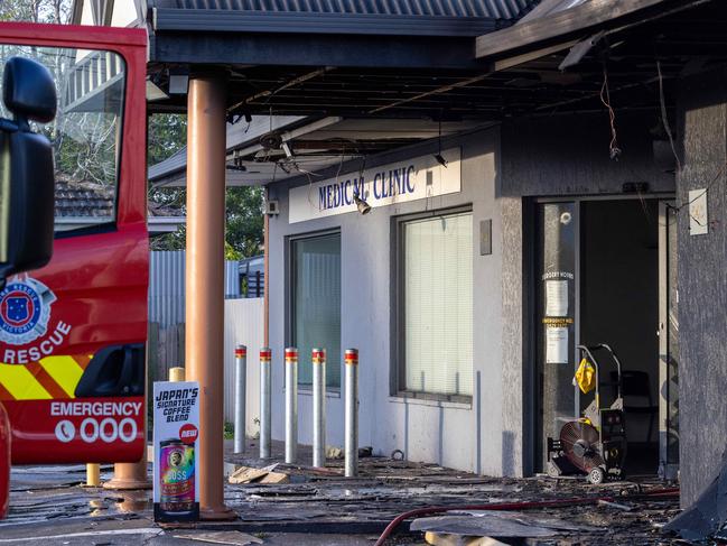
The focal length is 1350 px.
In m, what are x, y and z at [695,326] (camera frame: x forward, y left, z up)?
(10.27, -2.53, -0.41)

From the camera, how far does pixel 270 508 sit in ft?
37.0

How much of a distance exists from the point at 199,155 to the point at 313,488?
3.67 meters

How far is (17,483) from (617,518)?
6684 millimetres

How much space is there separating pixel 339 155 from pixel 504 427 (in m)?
4.40

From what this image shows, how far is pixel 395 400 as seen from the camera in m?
15.8

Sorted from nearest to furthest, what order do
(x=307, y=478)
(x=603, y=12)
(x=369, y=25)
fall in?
(x=603, y=12), (x=369, y=25), (x=307, y=478)

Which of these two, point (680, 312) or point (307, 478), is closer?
point (680, 312)

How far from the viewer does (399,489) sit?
41.4ft

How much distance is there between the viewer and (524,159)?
537 inches

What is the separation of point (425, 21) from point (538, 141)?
329cm

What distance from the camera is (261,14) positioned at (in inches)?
408

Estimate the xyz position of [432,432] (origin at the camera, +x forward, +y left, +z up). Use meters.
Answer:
(15.08, -0.78, -1.78)

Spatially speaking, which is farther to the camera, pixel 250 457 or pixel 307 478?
pixel 250 457

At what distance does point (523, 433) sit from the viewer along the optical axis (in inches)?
534

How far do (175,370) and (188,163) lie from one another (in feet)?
6.95

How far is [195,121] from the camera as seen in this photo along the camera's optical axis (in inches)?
423

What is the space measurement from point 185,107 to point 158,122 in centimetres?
3190

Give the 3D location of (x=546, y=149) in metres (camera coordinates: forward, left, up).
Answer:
(13.54, -1.84, 1.24)

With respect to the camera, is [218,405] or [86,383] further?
[218,405]

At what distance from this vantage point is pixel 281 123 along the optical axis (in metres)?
14.1

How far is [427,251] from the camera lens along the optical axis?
15.6 metres

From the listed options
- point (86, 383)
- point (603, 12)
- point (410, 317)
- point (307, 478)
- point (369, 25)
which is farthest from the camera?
point (410, 317)
